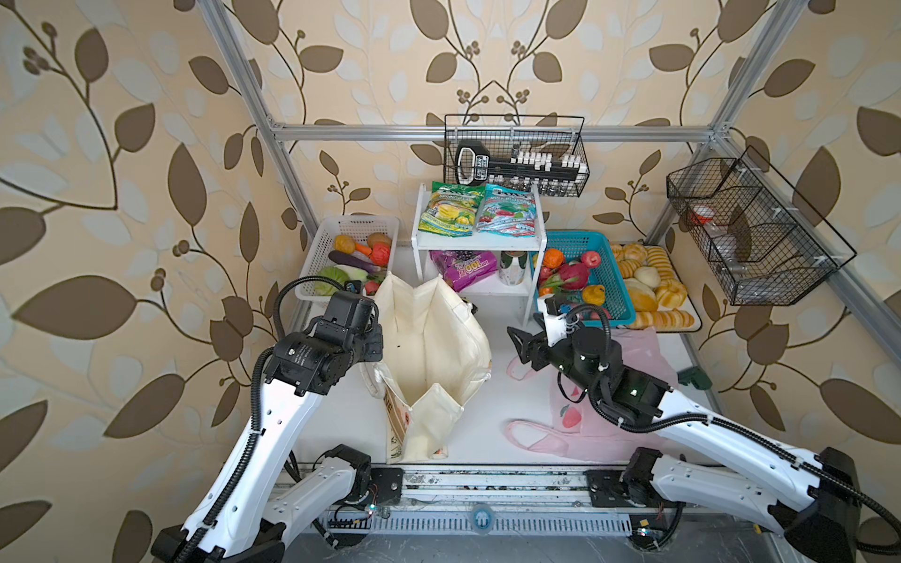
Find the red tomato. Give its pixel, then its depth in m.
(380, 254), 1.091 m
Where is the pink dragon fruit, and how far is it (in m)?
(575, 276), 1.028 m
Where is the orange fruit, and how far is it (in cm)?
(553, 257), 104.8 cm
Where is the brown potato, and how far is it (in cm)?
(343, 243), 114.0 cm
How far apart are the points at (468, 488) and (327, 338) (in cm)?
50.5
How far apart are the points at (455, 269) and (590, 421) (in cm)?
47.7
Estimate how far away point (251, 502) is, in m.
0.384
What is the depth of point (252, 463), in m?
0.391
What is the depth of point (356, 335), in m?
0.528
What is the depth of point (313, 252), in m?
1.080
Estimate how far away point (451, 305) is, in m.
0.759
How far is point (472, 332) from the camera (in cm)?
74.2
